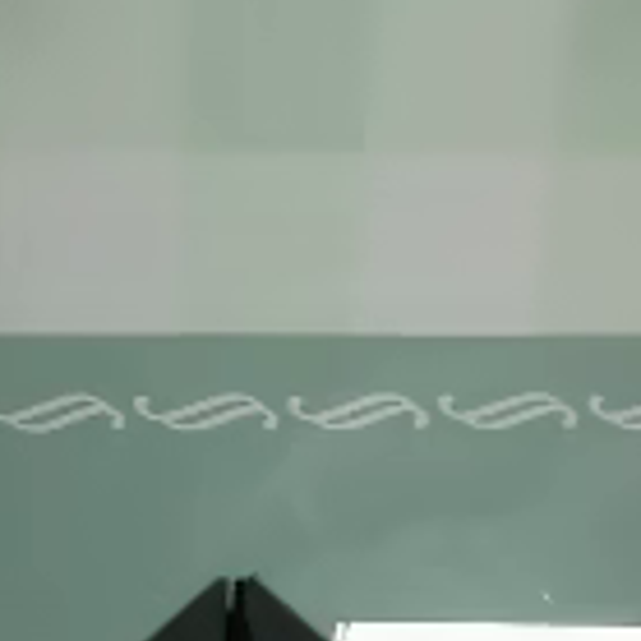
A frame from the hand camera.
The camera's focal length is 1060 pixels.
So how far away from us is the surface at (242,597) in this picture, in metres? 0.181 m
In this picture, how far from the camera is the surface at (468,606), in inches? 11.2 in
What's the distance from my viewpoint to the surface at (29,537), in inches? 10.2 in
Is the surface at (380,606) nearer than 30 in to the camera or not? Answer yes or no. Yes
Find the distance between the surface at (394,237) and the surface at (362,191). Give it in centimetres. 1.3 cm
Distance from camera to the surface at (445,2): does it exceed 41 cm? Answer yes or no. No
